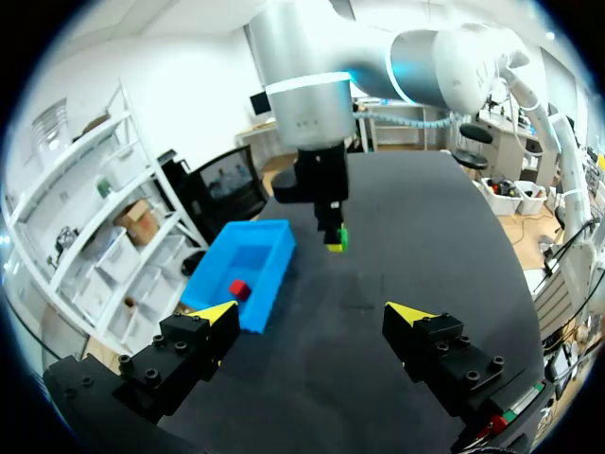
1. What's the range from the camera to the spot at pixel column 322, row 116 in centimetres? Digits only.
17.9
2. How much distance separates the camera from the spot at pixel column 365, row 342 in centimetres? Digits only.
25.6
3. Tell me how far into the scene the spot at pixel column 219, row 378 sits, measured from the camera. I need it in centimetres. Digits only.
24.2
